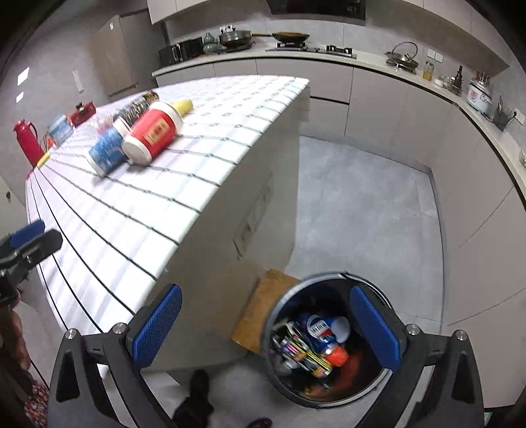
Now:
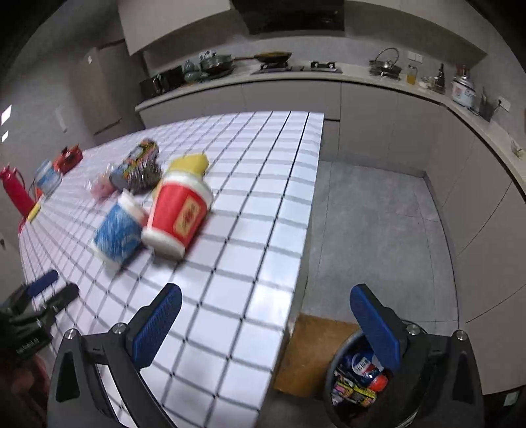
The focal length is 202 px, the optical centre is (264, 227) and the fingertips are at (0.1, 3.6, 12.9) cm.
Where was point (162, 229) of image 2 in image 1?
[136, 138]
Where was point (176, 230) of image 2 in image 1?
[146, 138]
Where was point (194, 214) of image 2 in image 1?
[163, 130]
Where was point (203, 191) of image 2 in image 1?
[174, 116]
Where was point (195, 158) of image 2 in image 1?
[182, 101]
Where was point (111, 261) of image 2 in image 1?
[98, 166]
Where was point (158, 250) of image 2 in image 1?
[134, 160]
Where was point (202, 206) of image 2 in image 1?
[171, 127]
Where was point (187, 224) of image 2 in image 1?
[156, 135]
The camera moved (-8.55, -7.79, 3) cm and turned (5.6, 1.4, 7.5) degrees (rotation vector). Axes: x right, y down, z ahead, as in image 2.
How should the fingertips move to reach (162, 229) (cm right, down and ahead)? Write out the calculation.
In image 1: (136, 138)
Lens distortion: too large to triangulate
Depth by eye ≈ 18.5 cm
Right of the camera ≈ -10.3 cm
Down from the camera ≈ 0.3 cm
Offset = (right, down, depth) - fingertips = (-10.3, 0.3, 18.5) - (0.1, 3.6, 12.9) = (-10.4, -3.3, 5.6) cm
Would closing now pinch that exact spot? no
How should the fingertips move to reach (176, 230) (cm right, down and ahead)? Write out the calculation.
In image 1: (146, 138)
Lens distortion: too large to triangulate
Depth by eye ≈ 19.3 cm
Right of the camera ≈ -9.0 cm
Down from the camera ≈ 0.3 cm
Offset = (right, down, depth) - fingertips = (-9.0, 0.3, 19.3) - (0.1, 3.6, 12.9) = (-9.1, -3.3, 6.4) cm
Would closing now pinch that exact spot? no
